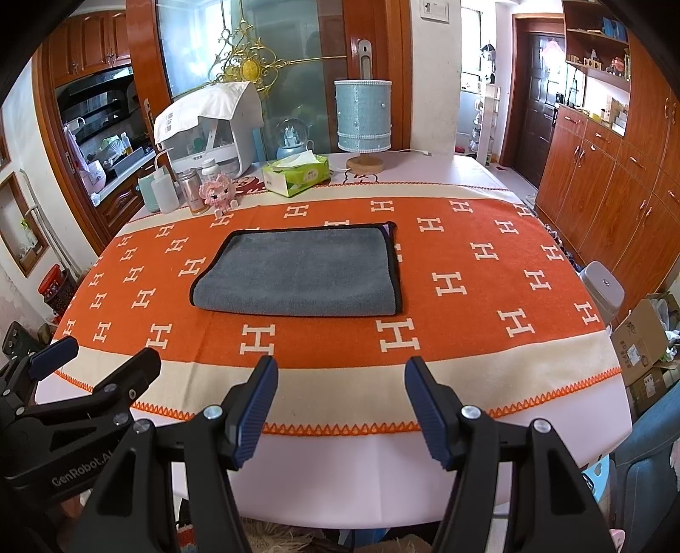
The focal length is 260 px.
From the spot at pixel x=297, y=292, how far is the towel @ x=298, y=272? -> approximately 44 mm
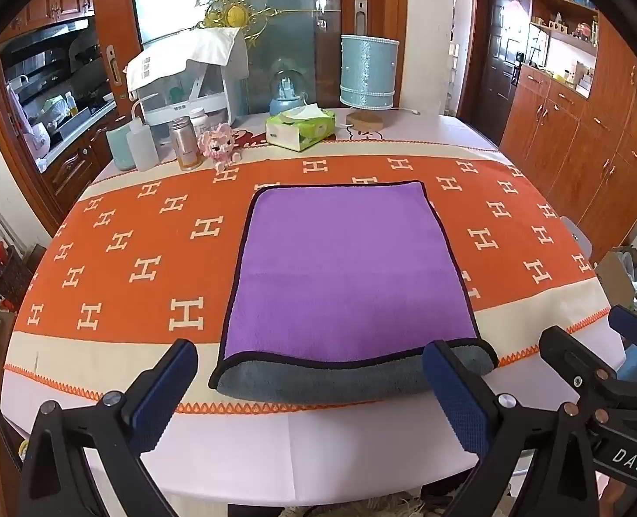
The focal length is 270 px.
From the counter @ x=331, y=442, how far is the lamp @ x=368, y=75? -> approximately 670 mm
